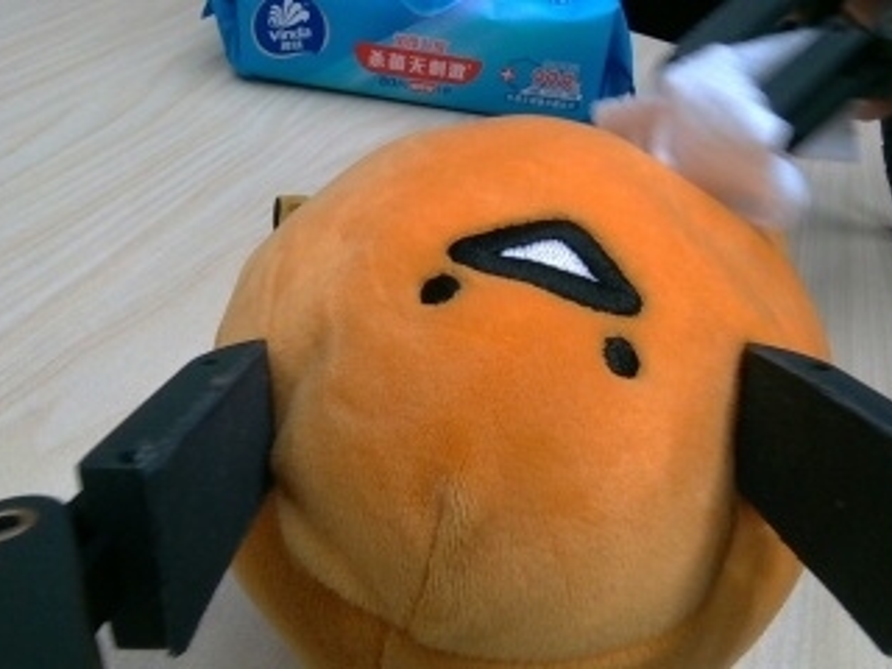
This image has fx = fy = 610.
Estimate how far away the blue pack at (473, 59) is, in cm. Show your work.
True span ≈ 20.0 cm
Edges: (229, 59), (631, 59)
Span in pixels = 631 − 229 = 402 px
Distance from the camera = focal length × true span ÷ span in pixels = 610 × 20.0 ÷ 402 = 30.3 cm
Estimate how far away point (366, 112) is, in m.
0.303
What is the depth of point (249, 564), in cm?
9.1
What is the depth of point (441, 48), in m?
0.288
